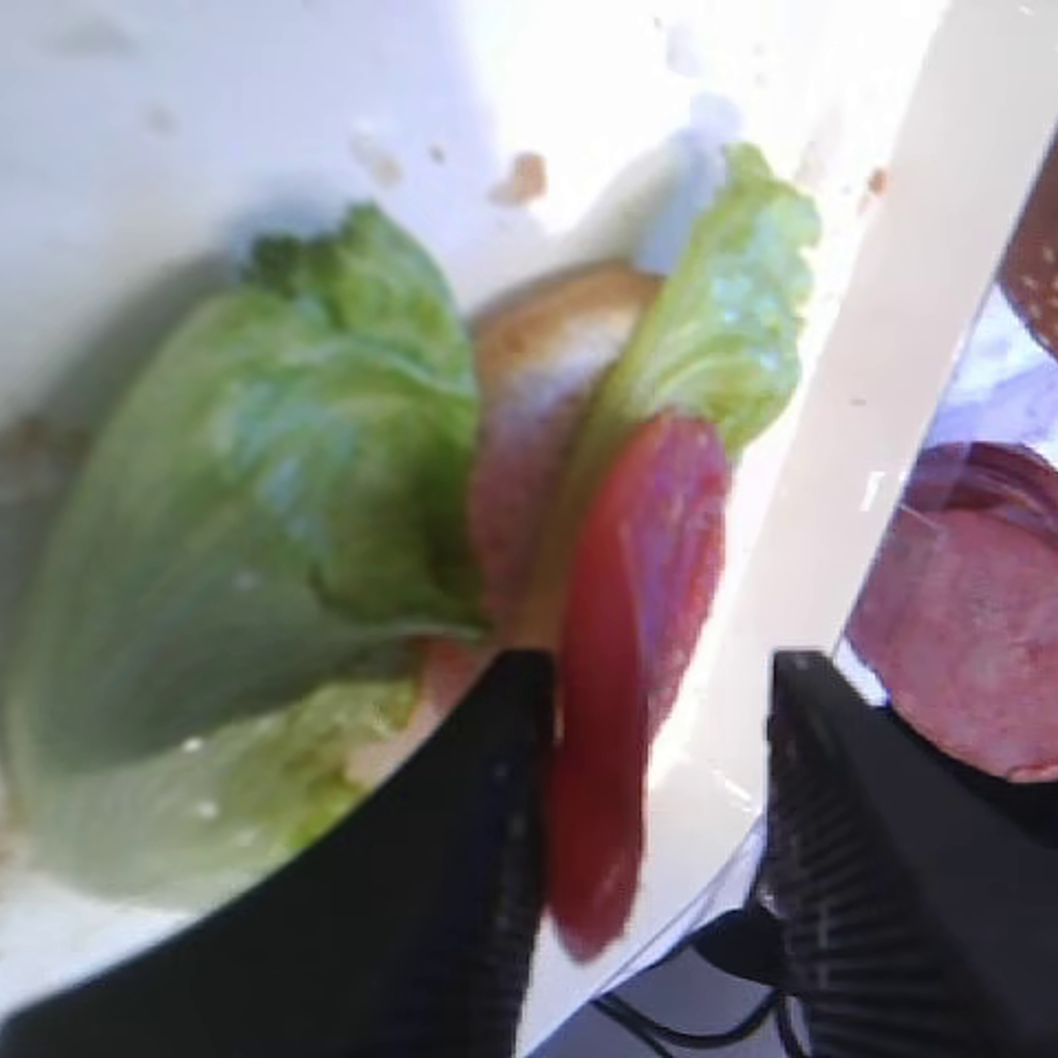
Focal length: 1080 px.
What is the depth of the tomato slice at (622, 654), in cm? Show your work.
True span: about 5.7 cm
Edge pixels: (553, 914), (685, 418)
Span in pixels = sqrt((685 - 553)^2 + (914 - 418)^2) = 513 px
Distance from the camera = focal length * true span / span in pixels = 1080 * 5.7 / 513 = 12.0 cm
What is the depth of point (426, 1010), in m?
0.06
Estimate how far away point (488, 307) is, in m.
0.13
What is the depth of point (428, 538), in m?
0.12
